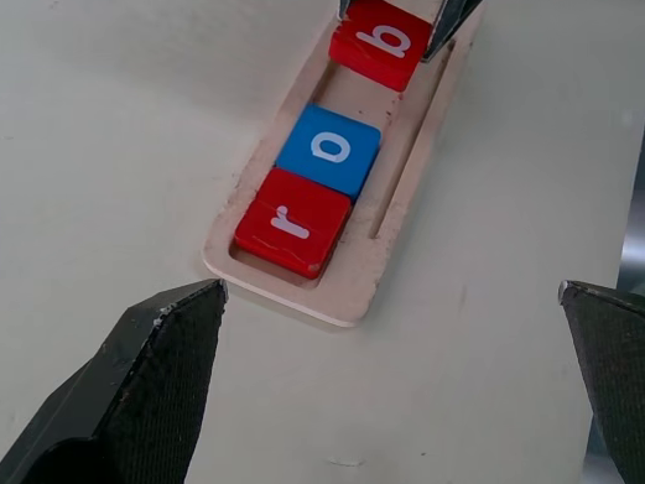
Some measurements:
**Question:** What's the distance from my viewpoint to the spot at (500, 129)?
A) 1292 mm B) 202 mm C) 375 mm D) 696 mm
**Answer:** B) 202 mm

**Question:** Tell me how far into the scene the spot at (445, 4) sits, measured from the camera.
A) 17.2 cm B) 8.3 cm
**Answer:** A) 17.2 cm

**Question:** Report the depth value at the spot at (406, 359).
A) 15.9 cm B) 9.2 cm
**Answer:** A) 15.9 cm

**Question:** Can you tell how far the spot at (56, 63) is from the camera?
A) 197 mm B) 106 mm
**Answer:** A) 197 mm

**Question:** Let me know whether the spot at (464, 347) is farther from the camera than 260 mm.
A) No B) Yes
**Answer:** A) No

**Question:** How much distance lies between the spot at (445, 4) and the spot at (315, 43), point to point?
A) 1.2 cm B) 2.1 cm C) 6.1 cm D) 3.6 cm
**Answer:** C) 6.1 cm

